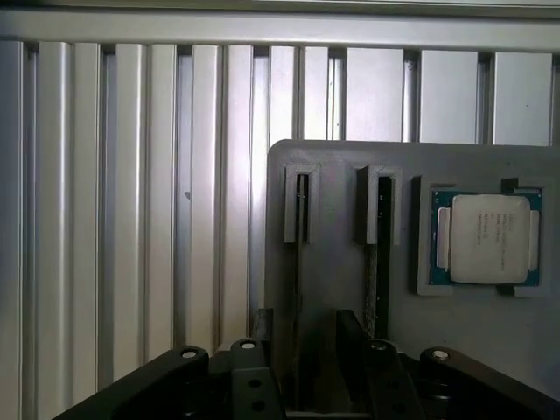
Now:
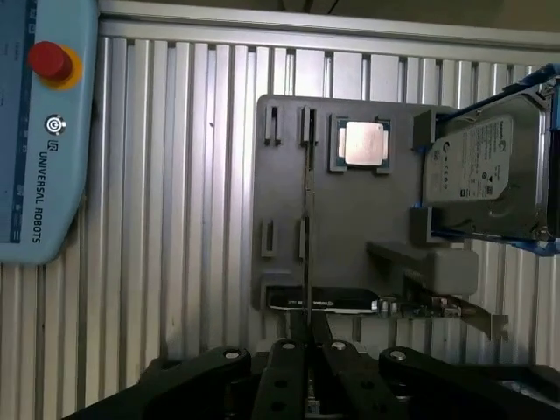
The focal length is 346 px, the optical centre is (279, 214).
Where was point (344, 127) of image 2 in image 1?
[447, 206]
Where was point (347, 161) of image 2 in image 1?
[455, 276]
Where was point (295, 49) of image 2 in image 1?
[345, 48]
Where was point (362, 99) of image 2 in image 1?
[479, 141]
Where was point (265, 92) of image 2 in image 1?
[288, 132]
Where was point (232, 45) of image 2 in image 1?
[223, 46]
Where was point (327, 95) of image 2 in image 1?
[408, 136]
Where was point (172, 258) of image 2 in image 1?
out of view
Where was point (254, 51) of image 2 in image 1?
[266, 54]
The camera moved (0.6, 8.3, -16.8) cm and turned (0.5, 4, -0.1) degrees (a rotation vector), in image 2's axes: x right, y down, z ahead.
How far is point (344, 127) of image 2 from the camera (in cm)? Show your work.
In image 1: (447, 206)
Lens distortion: small
Without the rotation = (447, 206) rotated by (-0.5, -4, 0.1) degrees = (418, 209)
Shift in y = 209 - 127 = 82 px
Pixels from centre = 209 - 214 = -5 px
Depth = (focal length * move down - pixels from centre * move ahead) / shift = (346 * 8.3 - (-5) * (-16.8)) / 82 = (2871.8 - 84) / 82 = 2787.8 / 82 = 34.0 cm
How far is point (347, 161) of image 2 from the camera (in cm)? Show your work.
In image 1: (455, 276)
Lens distortion: small
Without the rotation = (455, 276) rotated by (-0.5, -4, 0.1) degrees = (426, 277)
Shift in y = 277 - 161 = 116 px
Pixels from centre = 277 - 214 = 63 px
Depth = (focal length * move down - pixels from centre * move ahead) / shift = (346 * 8.3 - 63 * (-16.8)) / 116 = (2871.8 - (-1058.4)) / 116 = 3930.2 / 116 = 33.9 cm
